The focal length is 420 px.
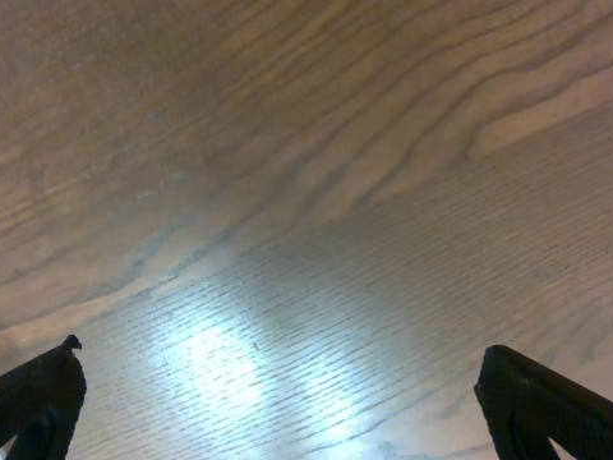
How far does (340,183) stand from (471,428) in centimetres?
21.9

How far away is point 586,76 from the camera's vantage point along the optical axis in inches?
10.30

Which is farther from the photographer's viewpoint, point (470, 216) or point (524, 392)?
point (470, 216)

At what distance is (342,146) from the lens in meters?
0.256

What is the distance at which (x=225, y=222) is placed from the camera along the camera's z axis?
10.26 inches

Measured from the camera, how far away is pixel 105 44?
22.5 cm

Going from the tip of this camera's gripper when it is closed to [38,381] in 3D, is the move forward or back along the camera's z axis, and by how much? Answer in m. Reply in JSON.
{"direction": "back", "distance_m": 0.018}

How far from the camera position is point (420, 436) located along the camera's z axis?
322mm

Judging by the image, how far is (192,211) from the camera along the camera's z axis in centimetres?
25.6

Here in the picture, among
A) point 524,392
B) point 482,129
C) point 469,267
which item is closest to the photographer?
point 524,392

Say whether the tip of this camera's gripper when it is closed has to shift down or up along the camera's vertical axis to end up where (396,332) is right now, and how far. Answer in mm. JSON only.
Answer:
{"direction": "down", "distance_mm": 38}

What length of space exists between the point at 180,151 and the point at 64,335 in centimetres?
15.0

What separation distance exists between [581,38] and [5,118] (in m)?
0.344

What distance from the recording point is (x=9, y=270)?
253 millimetres

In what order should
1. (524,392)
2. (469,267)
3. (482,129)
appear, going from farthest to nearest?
1. (469,267)
2. (482,129)
3. (524,392)

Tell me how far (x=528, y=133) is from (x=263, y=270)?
18.8cm

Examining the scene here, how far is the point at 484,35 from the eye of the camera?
248mm

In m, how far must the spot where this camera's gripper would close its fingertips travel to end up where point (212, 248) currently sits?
0.179

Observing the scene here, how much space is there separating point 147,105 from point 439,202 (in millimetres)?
191

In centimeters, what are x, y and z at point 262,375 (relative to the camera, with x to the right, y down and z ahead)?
(-3.2, 10.3, 29.3)

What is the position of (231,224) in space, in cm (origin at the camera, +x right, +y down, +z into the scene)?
(-4.8, -0.4, 26.1)

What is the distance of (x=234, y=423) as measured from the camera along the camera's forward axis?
30.1 centimetres

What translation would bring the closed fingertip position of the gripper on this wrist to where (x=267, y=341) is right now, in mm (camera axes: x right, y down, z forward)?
(-20, 43, 192)

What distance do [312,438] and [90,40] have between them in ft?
1.004

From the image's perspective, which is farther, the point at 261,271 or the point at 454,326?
the point at 454,326

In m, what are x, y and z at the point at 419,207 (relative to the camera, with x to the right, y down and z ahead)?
(0.072, -0.014, 0.272)

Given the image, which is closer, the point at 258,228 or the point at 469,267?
the point at 258,228
